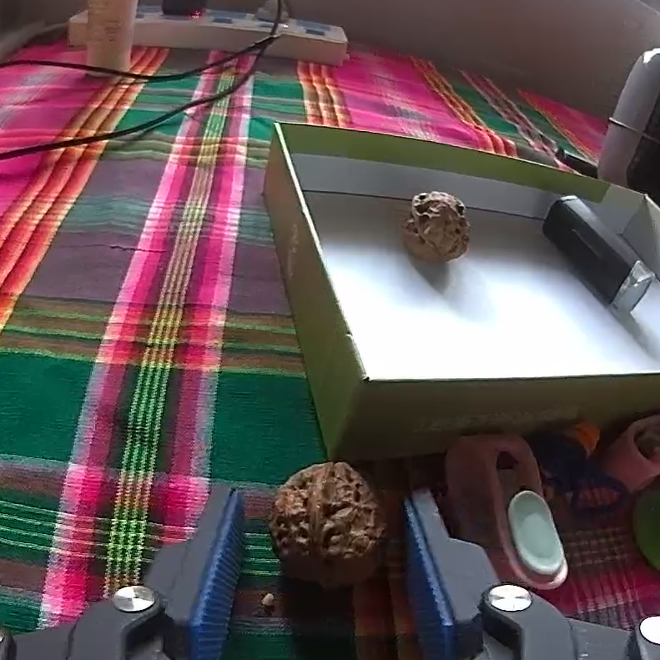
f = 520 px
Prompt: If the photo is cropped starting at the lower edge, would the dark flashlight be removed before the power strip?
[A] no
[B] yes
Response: B

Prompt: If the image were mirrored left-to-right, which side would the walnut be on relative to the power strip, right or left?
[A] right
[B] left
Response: B

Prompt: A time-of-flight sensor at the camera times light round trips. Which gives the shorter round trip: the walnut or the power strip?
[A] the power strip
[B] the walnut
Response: B

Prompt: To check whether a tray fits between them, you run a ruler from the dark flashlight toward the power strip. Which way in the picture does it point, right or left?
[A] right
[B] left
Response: B

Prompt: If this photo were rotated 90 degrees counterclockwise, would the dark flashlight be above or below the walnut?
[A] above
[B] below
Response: A

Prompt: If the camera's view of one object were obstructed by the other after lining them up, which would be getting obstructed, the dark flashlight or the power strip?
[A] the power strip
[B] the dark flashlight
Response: A

